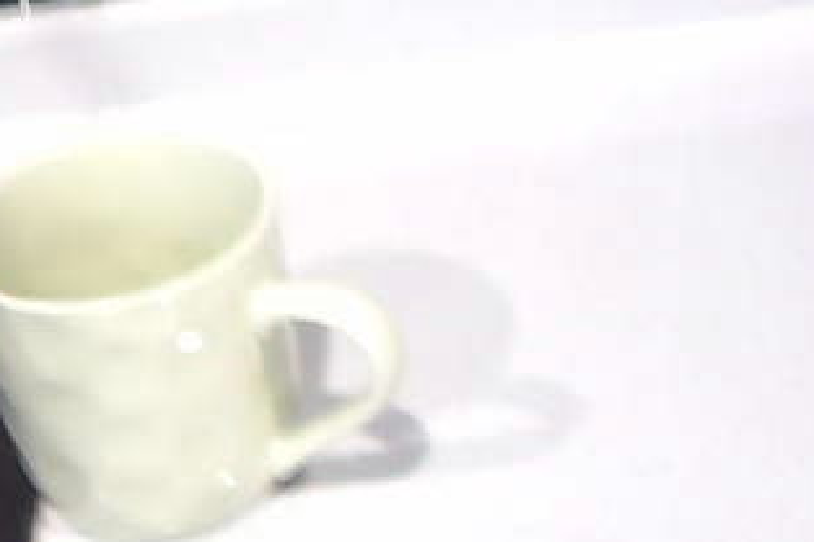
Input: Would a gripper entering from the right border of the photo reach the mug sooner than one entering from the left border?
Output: No.
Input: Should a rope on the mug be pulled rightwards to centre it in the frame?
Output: Yes.
